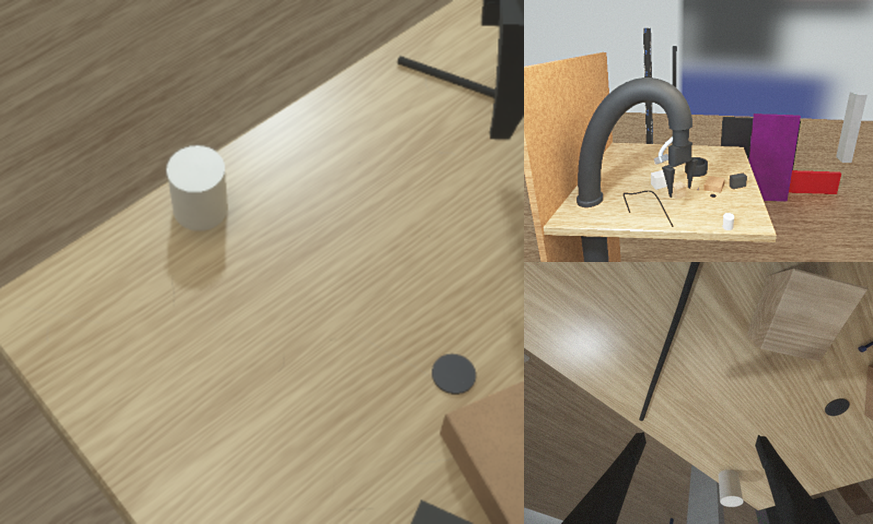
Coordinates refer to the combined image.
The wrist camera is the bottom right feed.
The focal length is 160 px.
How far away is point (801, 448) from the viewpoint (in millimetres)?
220

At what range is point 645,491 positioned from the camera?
2.251 meters

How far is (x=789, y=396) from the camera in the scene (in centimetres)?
17.5

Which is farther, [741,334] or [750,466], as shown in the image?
[750,466]

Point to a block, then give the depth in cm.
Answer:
(802, 313), 9.3 cm

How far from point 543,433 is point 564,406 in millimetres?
550

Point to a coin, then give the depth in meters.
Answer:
[837,407], 0.178 meters

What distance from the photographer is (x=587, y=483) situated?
7.206 ft

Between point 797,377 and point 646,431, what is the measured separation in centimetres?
19.6

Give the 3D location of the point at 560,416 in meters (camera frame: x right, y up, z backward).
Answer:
(-1.339, -0.225, -1.515)

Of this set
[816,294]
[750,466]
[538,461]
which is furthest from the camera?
[538,461]

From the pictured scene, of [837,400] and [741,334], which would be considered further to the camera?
[837,400]

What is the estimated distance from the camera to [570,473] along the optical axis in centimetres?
206.8

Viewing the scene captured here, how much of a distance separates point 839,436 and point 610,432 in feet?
5.926

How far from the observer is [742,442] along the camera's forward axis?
0.721 feet

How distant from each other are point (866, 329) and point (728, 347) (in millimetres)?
119

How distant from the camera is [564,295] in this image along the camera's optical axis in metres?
0.131

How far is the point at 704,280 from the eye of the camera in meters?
0.122

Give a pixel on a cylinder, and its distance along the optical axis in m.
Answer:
[730, 488], 0.231 m

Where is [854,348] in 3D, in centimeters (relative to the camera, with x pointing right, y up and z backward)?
(14.4, 4.1, -14.4)

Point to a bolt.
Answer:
(864,347)
